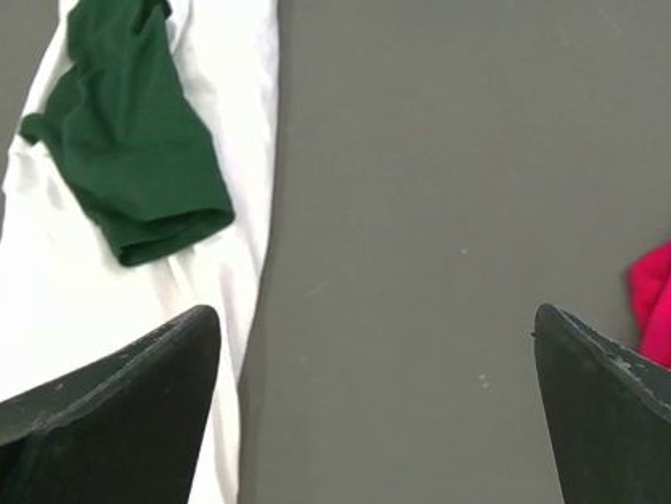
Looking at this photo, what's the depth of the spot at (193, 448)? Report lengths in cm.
13 cm
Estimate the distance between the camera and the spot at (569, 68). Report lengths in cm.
48 cm
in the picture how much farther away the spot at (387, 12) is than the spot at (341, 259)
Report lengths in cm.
9 cm
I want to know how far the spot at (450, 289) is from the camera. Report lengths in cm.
40 cm
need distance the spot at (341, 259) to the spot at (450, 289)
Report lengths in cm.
7 cm
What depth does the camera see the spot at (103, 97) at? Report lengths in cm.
42 cm
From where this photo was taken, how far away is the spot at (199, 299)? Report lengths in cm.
38 cm
